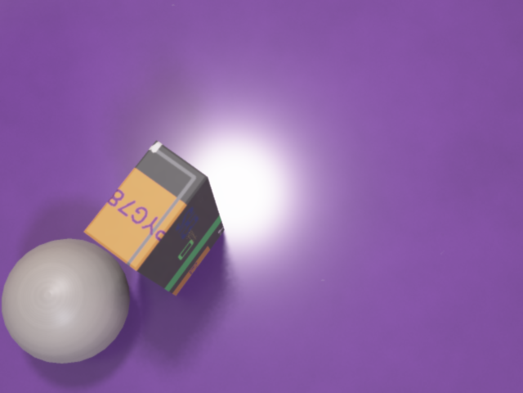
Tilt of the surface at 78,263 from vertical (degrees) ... 53°
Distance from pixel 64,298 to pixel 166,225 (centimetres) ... 7.4 centimetres
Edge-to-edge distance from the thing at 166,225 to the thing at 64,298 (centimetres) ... 0.5 centimetres
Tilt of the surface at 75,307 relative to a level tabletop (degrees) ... 24°
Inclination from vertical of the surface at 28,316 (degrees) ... 66°
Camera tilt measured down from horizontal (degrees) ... 76°
